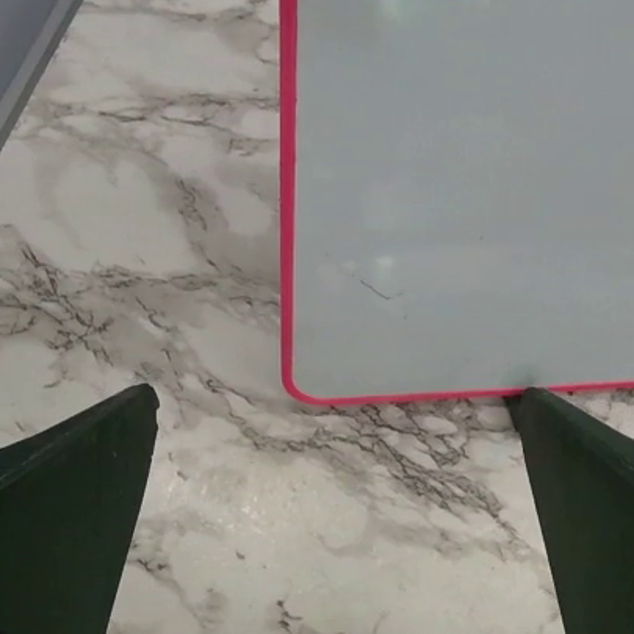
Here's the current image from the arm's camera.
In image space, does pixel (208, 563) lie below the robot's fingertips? yes
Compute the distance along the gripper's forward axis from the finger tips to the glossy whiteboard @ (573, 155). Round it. 5 inches
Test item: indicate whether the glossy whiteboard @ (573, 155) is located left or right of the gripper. right
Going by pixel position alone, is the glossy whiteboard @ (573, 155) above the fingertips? yes
